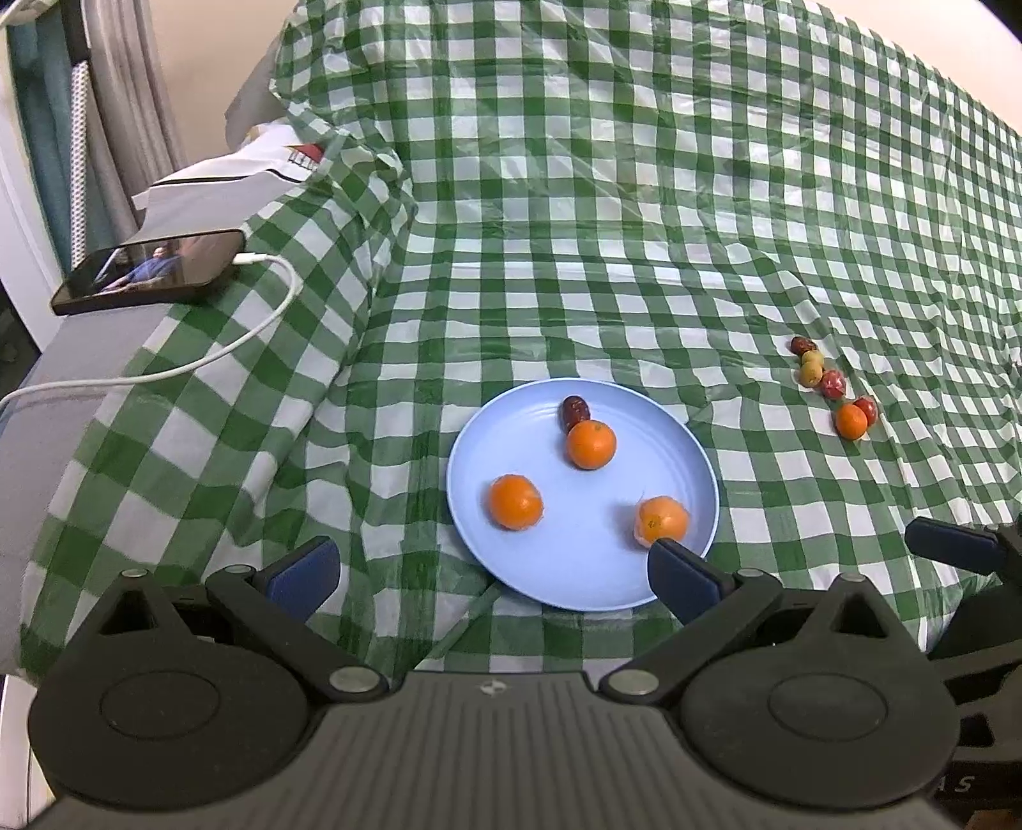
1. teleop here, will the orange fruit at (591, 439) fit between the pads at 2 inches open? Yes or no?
yes
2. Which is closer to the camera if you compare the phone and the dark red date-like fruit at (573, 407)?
the phone
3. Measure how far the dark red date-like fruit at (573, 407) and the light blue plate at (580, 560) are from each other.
5.0 inches
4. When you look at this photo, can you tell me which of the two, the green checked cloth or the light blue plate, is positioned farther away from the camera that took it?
the green checked cloth
